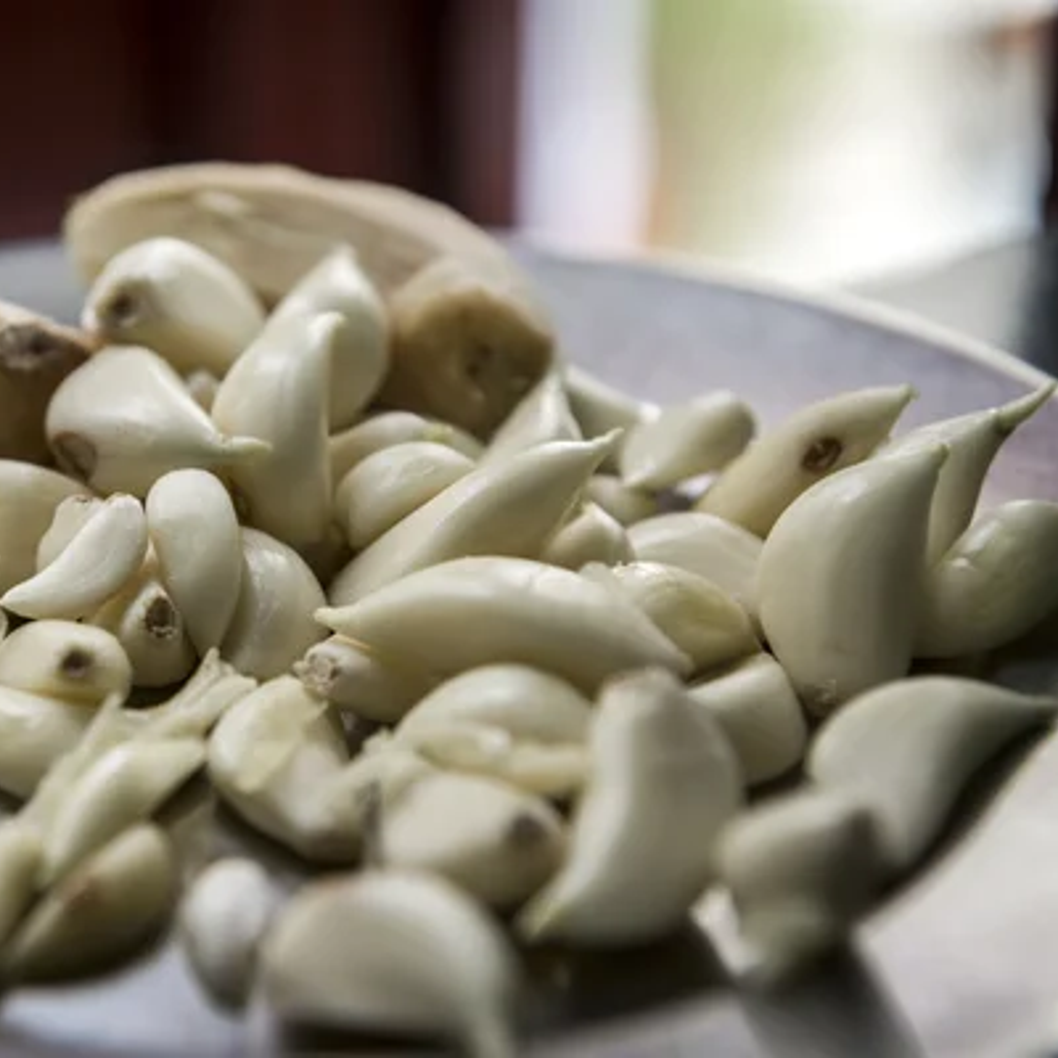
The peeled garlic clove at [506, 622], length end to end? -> 1.3 inches.
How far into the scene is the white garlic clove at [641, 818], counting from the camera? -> 9.3 inches.
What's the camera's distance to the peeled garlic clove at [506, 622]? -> 10.3 inches.
